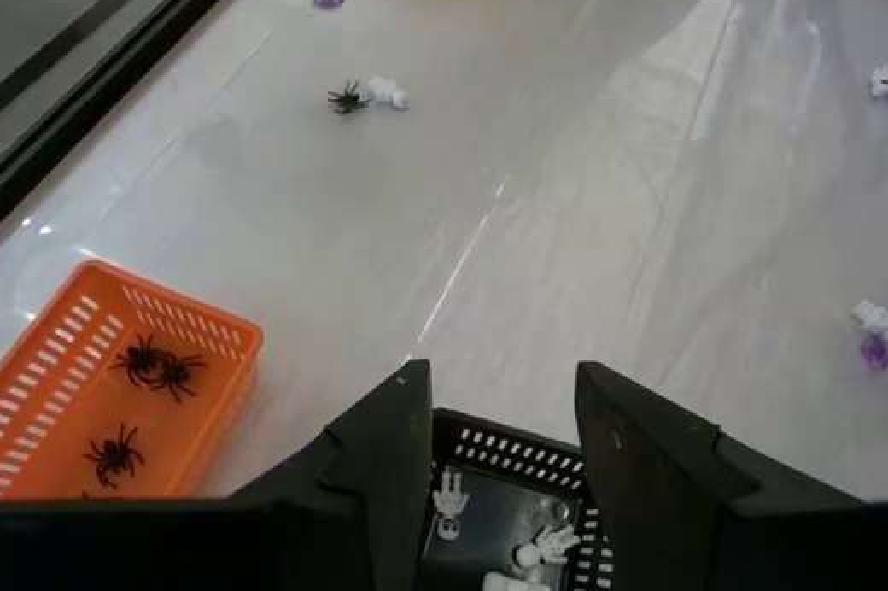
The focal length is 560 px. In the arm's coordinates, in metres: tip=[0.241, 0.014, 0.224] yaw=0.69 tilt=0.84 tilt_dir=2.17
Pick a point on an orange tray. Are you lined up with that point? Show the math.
Orange tray: pixel (53, 402)
Spot straight below the gripper: (435, 510)
Gap right in the picture ≈ -0.214 m
Gap up in the picture ≈ 0.051 m
Picture right, in the arm's axes = (cos(yaw), sin(yaw)) = (cos(0.69), sin(0.69)) = (0.771, 0.637)
Picture up, in the arm's axes = (-sin(yaw), cos(yaw)) = (-0.637, 0.771)
Move = gap right × picture right + gap up × picture up = -0.214 × (0.771, 0.637) + 0.051 × (-0.637, 0.771) = (-0.197, -0.097) m
New position = tip + move = (0.241, 0.014) + (-0.197, -0.097) = (0.044, -0.083) m
Length of the move = √((-0.197)² + (-0.097)²) = 0.220 m
Lined up (within 0.02 m)? 0.220 ≥ 0.02, so no
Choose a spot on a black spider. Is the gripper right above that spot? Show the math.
Black spider: pixel (115, 456)
Spot straight below the gripper: (435, 510)
Gap right in the picture ≈ -0.180 m
Gap up in the picture ≈ 0.025 m
Picture right, in the arm's axes = (cos(yaw), sin(yaw)) = (cos(0.69), sin(0.69)) = (0.771, 0.637)
Picture up, in the arm's axes = (-sin(yaw), cos(yaw)) = (-0.637, 0.771)
Move = gap right × picture right + gap up × picture up = -0.180 × (0.771, 0.637) + 0.025 × (-0.637, 0.771) = (-0.155, -0.095) m
New position = tip + move = (0.241, 0.014) + (-0.155, -0.095) = (0.086, -0.081) m
Length of the move = √((-0.155)² + (-0.095)²) = 0.182 m
Lined up (within 0.02 m)? 0.182 ≥ 0.02, so no
